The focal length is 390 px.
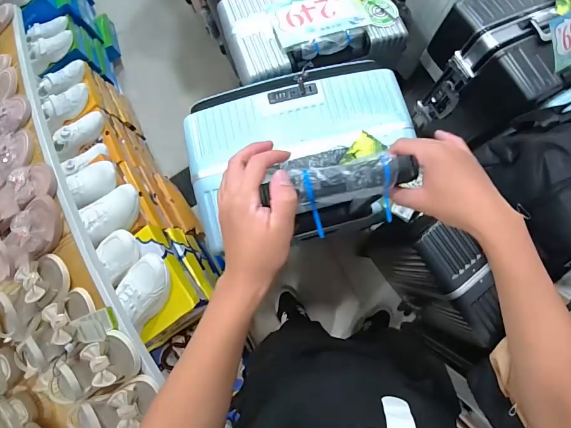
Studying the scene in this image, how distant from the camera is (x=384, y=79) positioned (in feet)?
2.421

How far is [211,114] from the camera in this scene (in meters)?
0.750

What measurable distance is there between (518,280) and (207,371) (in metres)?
0.306

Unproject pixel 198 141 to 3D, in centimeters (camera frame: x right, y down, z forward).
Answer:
(-17.1, -14.4, 74.6)

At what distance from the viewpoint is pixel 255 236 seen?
374mm

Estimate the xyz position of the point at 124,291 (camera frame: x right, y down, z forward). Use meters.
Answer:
(-0.327, 0.142, 0.723)

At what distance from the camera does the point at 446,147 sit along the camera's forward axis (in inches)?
14.56

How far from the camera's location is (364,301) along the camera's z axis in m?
1.350

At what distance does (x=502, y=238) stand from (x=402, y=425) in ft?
0.681

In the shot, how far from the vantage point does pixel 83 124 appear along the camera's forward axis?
95.4 centimetres

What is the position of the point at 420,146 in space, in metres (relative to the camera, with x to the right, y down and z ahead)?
(0.136, -0.072, 0.379)

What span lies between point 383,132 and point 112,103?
91.6 centimetres

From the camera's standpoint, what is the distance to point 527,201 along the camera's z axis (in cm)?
52.5

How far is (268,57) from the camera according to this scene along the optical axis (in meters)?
0.809

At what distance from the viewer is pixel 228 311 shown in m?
0.370
